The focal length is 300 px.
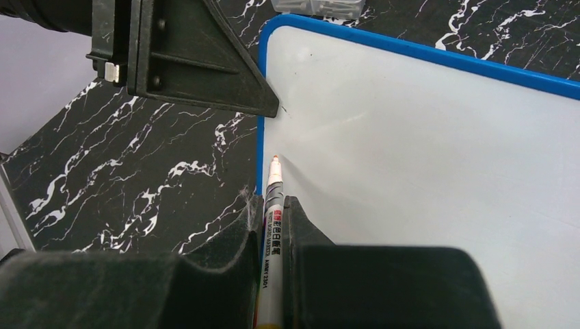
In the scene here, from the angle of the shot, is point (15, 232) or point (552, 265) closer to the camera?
point (552, 265)

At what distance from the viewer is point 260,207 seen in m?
0.13

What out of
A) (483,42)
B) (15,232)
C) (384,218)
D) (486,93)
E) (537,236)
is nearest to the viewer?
(486,93)

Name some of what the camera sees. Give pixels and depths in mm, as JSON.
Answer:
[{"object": "white marker", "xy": [272, 227], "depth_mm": 115}]

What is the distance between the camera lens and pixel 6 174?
44.9 centimetres

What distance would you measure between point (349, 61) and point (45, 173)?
48.1cm

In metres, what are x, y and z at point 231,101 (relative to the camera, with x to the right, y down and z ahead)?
(-0.037, -0.041, 0.184)

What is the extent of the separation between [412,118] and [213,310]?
14.0 cm

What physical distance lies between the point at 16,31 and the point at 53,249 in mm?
302

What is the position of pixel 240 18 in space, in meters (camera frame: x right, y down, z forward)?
(-0.076, -0.225, 0.444)

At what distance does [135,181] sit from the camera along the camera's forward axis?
15.18 inches

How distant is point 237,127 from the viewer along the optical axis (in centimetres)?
37.7

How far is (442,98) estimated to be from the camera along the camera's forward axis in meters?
0.14

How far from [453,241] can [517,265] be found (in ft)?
0.11

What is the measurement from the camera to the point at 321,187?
202mm

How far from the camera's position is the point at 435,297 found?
1.22 inches

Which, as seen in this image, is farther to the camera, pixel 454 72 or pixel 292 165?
pixel 292 165

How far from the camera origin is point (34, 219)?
404mm
